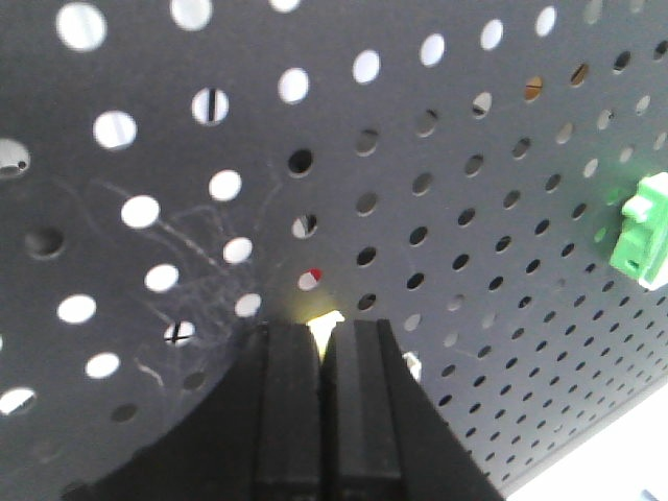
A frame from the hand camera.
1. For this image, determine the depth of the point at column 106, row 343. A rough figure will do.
about 0.11 m
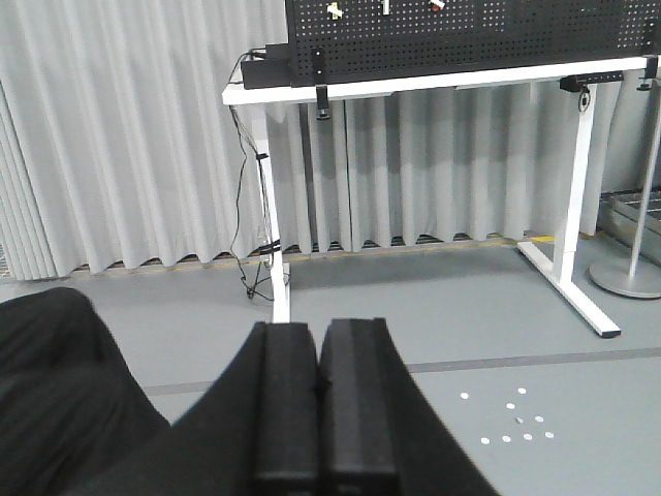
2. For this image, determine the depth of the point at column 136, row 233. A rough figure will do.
about 2.24 m
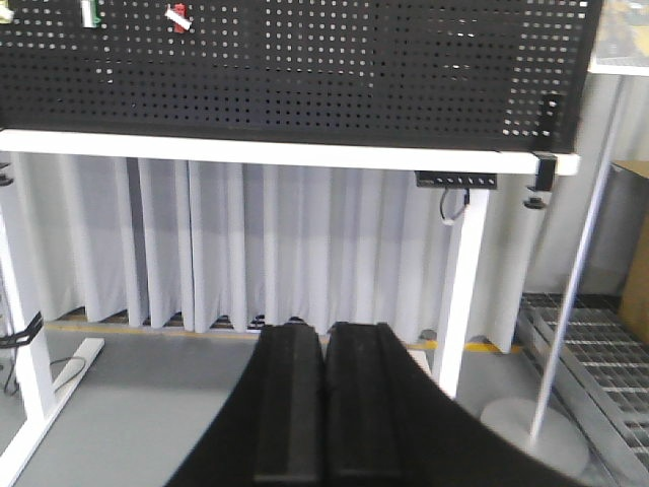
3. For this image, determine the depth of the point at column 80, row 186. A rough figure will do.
about 1.58 m
